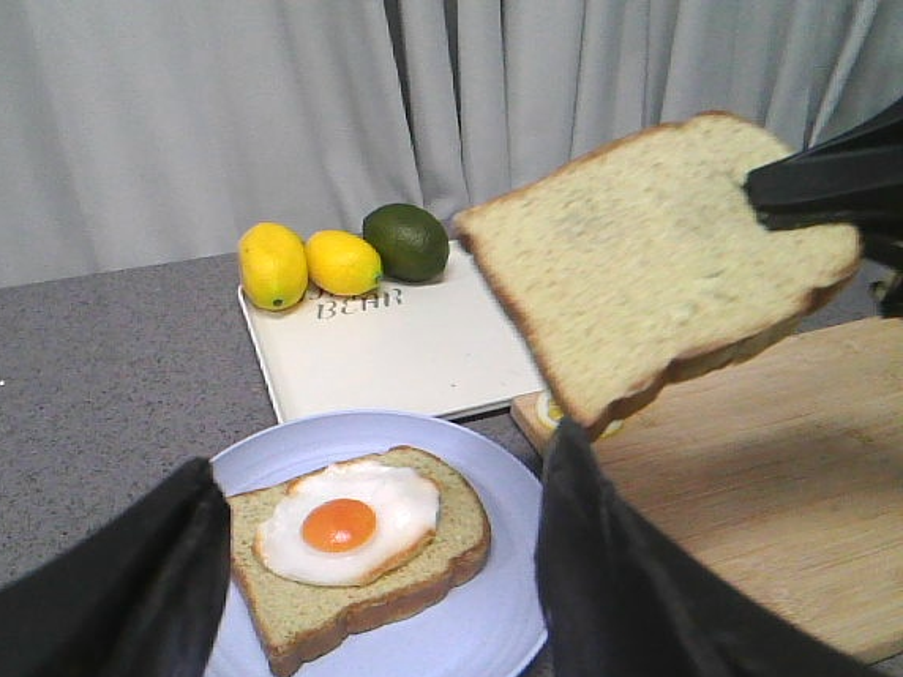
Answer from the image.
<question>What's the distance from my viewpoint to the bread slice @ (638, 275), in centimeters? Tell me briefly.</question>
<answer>In camera coordinates, the bread slice @ (638, 275) has a depth of 30.9 centimeters.</answer>
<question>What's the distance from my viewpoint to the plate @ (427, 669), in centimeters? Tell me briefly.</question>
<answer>In camera coordinates, the plate @ (427, 669) has a depth of 37.9 centimeters.</answer>
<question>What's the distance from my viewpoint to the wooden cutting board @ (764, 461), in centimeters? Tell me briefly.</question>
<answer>In camera coordinates, the wooden cutting board @ (764, 461) has a depth of 47.5 centimeters.</answer>
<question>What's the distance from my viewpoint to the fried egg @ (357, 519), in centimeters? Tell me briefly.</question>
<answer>In camera coordinates, the fried egg @ (357, 519) has a depth of 41.7 centimeters.</answer>
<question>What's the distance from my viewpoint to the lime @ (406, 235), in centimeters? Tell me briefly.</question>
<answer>In camera coordinates, the lime @ (406, 235) has a depth of 69.1 centimeters.</answer>
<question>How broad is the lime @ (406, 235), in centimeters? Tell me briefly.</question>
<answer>Edge to edge, the lime @ (406, 235) spans 6.1 centimeters.</answer>
